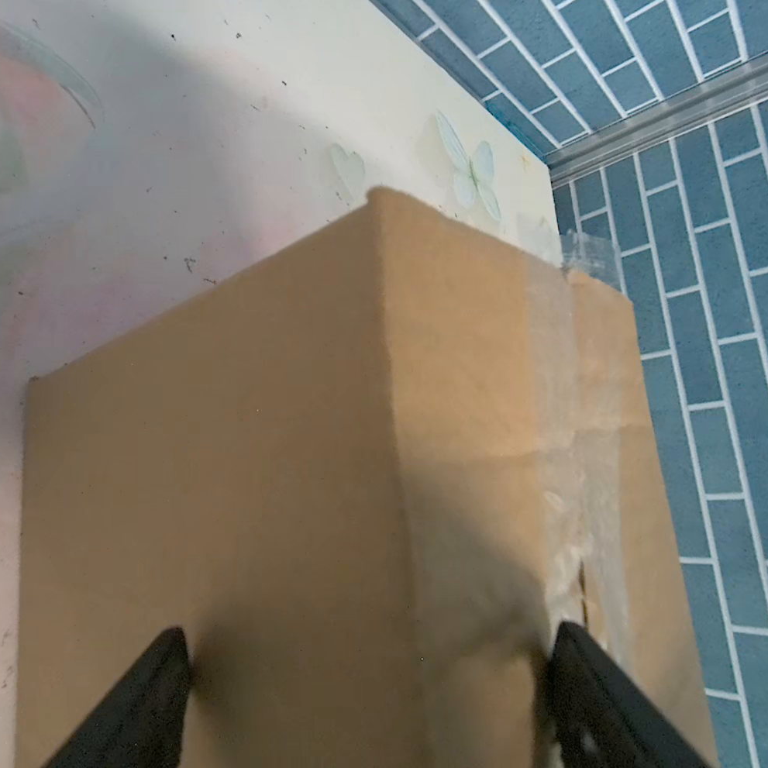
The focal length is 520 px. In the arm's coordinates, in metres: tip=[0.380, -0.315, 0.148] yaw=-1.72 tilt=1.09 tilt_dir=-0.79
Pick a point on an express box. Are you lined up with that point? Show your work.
Express box: at (244, 483)
Spot straight below the gripper: (361, 650)
Offset right in the image ≈ -0.022 m
Offset up in the image ≈ 0.026 m
Image right, in the arm's axes = (cos(yaw), sin(yaw)) = (cos(-1.72), sin(-1.72)) = (-0.149, -0.989)
Image up, in the arm's axes = (-sin(yaw), cos(yaw)) = (0.989, -0.149)
Move = offset right · image right + offset up · image up = -0.022 · (-0.149, -0.989) + 0.026 · (0.989, -0.149) = (0.029, 0.018) m
New position = tip + move = (0.380, -0.315) + (0.029, 0.018) = (0.409, -0.297) m
Length of the move = √(0.029² + 0.018²) = 0.034 m
Lined up (within 0.02 m)? 0.034 ≥ 0.02, so no
